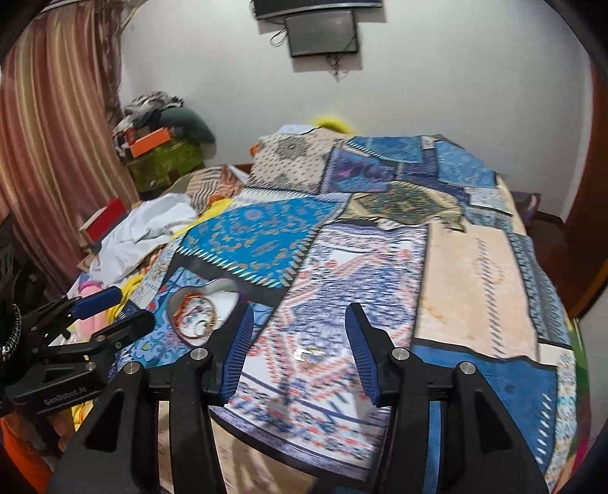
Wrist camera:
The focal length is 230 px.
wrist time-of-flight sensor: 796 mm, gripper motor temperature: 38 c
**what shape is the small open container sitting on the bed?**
it's shaped like a heart, with rounded sides.

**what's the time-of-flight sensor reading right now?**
the time-of-flight sensor reads 796 mm.

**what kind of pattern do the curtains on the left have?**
they have vertical stripes running down them.

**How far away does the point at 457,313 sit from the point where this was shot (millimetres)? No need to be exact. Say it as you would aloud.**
One hundred ninety-two millimetres.

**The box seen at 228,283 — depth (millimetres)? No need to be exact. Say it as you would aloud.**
Two hundred seventy-seven millimetres.

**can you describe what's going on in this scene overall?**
a gripper is reaching over a bed covered in a patchwork-style spread, with a small container and a little shiny item lying on it. clothes and other things are piled up on the left near a curtain, and a dark screen-like panel is mounted on the pale wall at the back.

